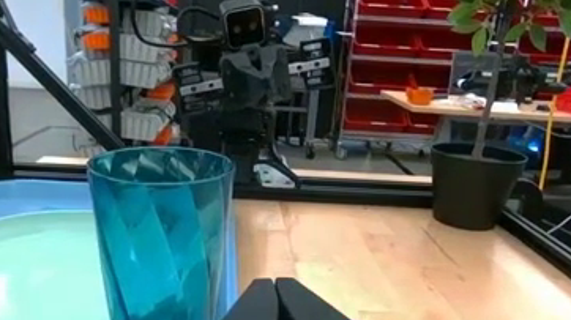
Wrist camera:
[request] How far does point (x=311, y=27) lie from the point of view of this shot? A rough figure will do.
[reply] It's about 600 millimetres away.
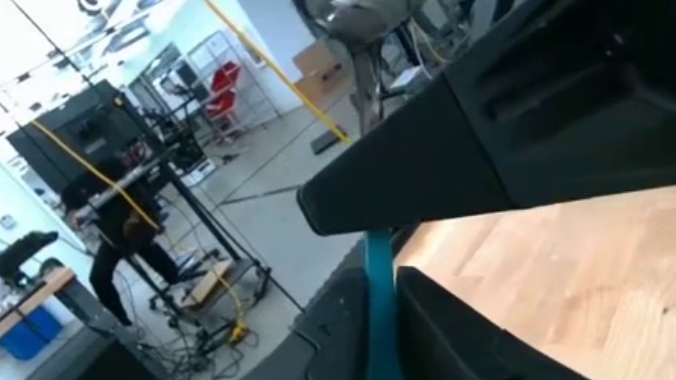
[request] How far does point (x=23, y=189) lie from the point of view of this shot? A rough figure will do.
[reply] It's about 3851 millimetres away.
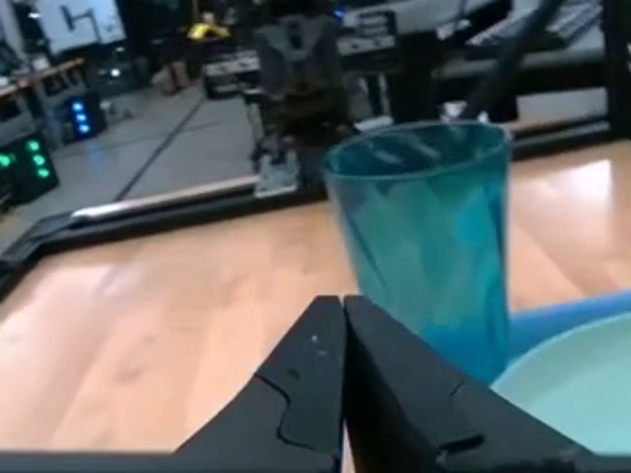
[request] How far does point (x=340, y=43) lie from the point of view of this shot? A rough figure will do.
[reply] It's about 567 millimetres away.
